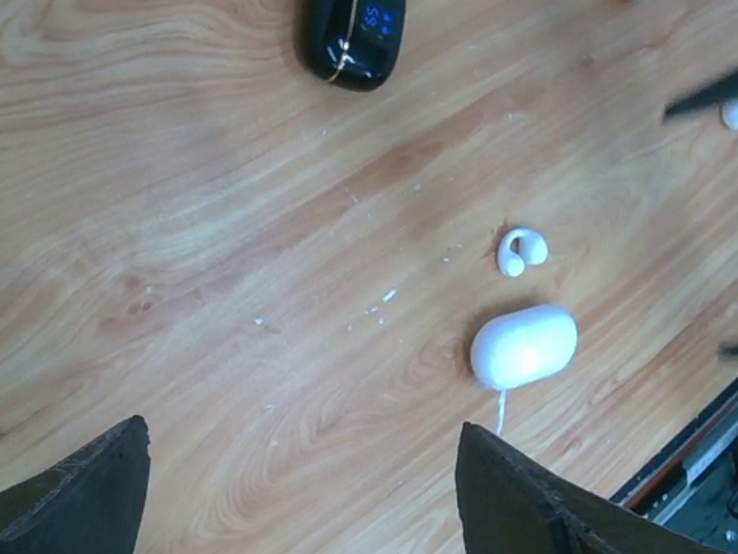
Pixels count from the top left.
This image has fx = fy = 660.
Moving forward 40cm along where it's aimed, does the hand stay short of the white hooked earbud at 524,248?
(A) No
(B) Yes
A
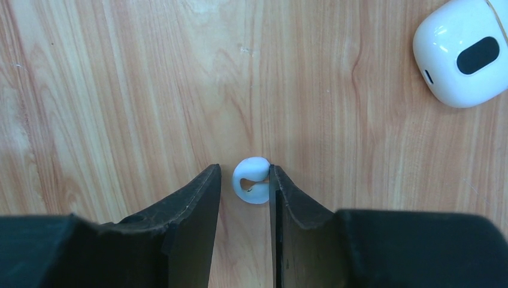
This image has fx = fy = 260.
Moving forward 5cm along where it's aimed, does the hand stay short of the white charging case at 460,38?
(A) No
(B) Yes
A
